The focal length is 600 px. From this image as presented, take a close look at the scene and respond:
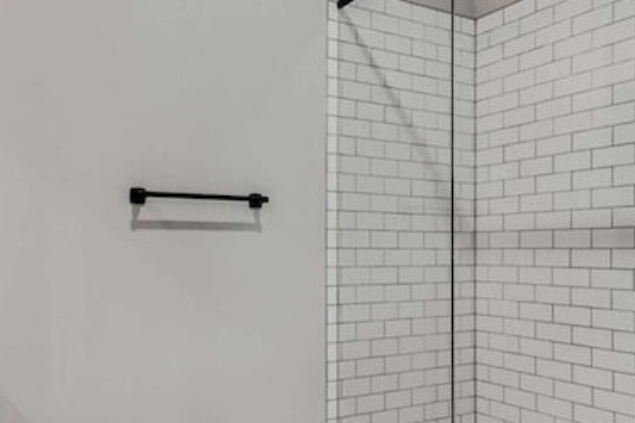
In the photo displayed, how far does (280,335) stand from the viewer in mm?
2228

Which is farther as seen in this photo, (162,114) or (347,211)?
(347,211)

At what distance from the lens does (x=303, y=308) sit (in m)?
2.29

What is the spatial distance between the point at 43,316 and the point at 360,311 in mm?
1224

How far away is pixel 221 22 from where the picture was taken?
2.13 m

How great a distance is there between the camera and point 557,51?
8.50 feet

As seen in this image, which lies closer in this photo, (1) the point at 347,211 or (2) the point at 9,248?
(2) the point at 9,248

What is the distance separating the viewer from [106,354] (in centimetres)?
184

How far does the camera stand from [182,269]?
2.00 m

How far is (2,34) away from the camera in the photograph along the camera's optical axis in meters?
1.69

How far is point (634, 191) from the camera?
234cm

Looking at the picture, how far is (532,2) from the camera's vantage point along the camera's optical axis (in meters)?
2.69

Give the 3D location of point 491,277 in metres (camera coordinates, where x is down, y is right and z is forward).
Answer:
(0.29, 0.75, 2.75)

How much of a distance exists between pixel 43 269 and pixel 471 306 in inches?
73.0

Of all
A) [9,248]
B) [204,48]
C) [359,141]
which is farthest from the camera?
[359,141]

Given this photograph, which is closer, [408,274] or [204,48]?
[204,48]

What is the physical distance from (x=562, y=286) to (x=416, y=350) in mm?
624

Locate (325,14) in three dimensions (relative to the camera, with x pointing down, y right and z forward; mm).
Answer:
(-770, 22, 2390)

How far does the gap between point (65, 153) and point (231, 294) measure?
75 cm

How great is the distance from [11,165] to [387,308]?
1527 mm

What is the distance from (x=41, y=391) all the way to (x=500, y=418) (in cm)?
190

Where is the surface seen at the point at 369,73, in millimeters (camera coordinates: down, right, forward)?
(-558, 201, 2504)

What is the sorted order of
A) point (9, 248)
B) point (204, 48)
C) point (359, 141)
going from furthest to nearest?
point (359, 141) → point (204, 48) → point (9, 248)
